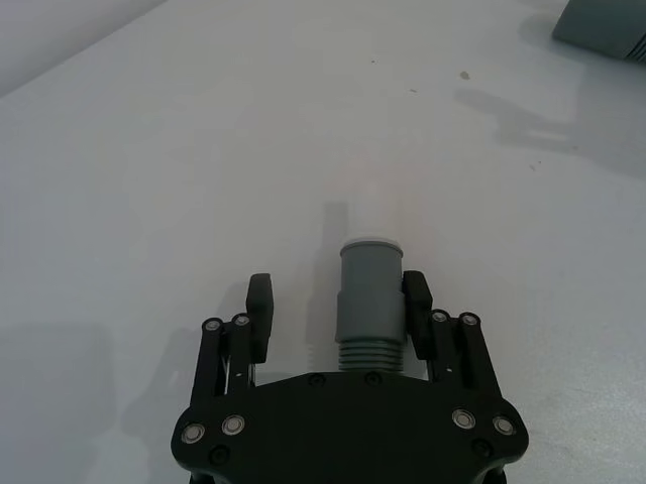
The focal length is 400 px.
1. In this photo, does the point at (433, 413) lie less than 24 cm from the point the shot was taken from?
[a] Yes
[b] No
[a] Yes
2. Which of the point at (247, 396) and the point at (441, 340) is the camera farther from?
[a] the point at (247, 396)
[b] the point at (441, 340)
[b] the point at (441, 340)
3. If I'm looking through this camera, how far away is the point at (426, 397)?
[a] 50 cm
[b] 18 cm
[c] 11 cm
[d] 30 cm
[c] 11 cm
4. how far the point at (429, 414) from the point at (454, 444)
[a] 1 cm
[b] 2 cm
[a] 1 cm
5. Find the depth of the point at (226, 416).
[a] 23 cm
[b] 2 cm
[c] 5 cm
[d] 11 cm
[d] 11 cm
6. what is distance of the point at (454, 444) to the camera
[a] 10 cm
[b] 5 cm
[a] 10 cm
